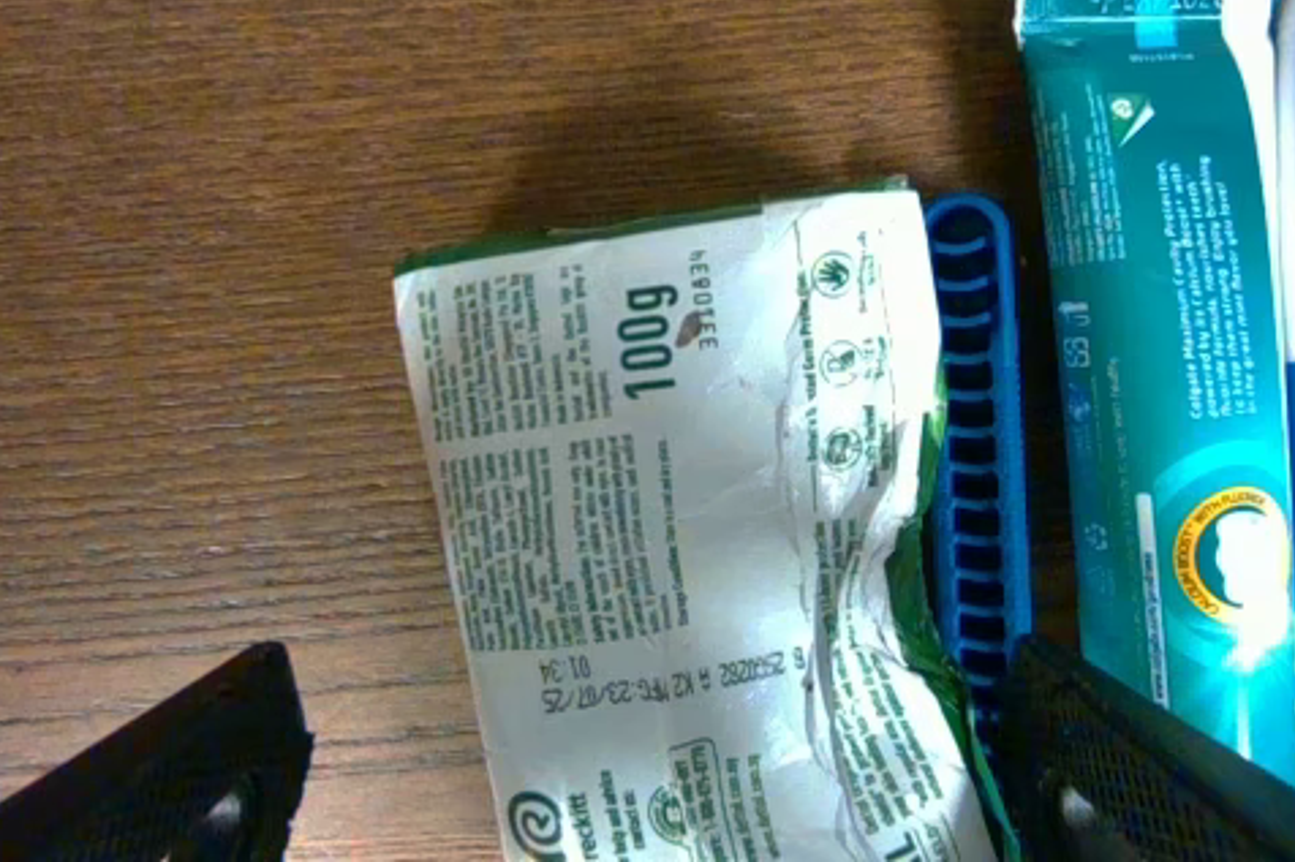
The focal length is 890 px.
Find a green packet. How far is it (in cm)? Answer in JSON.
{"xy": [676, 368], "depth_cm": 8.7}
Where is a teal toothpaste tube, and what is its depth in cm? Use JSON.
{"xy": [1141, 33], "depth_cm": 10.4}
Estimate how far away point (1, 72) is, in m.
0.12
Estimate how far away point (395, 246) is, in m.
0.12
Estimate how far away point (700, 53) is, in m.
0.11
